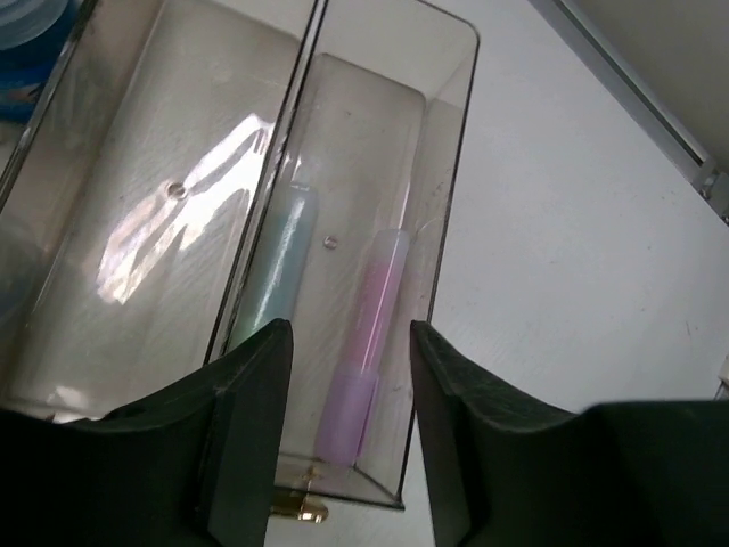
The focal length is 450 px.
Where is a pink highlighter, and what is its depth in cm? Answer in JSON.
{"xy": [343, 426], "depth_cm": 21.0}
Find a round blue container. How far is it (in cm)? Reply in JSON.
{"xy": [34, 25], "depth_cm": 15.8}
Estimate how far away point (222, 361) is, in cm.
10.4
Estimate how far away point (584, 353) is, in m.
0.28
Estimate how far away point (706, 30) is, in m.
0.33
